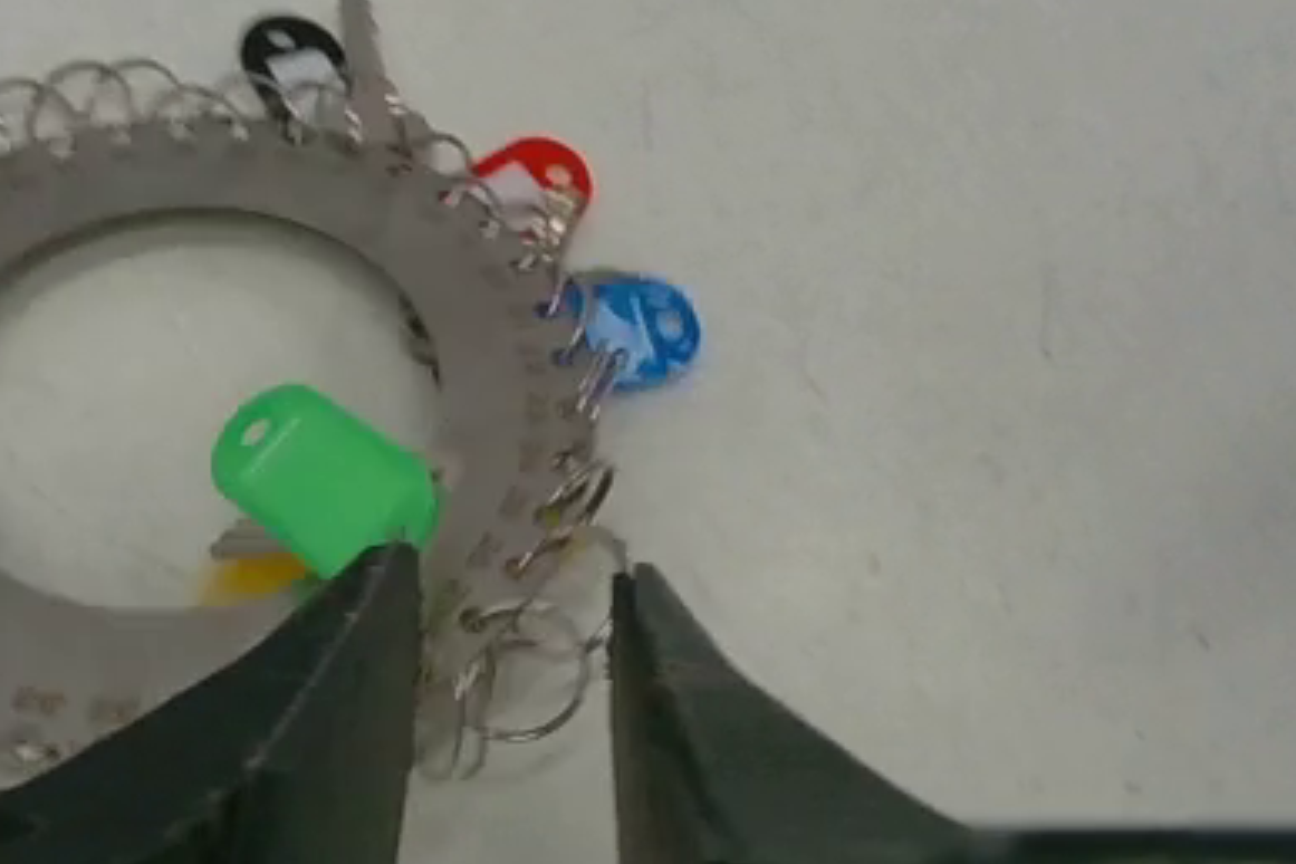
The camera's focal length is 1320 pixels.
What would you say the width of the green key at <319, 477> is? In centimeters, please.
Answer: 2.3cm
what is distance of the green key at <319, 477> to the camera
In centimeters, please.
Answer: 21.4cm
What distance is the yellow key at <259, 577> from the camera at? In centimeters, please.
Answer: 22.7cm
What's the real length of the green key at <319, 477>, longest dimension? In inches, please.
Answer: 1.5in
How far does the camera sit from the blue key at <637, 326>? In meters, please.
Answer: 0.264m
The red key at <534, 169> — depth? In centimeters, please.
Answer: 28.3cm
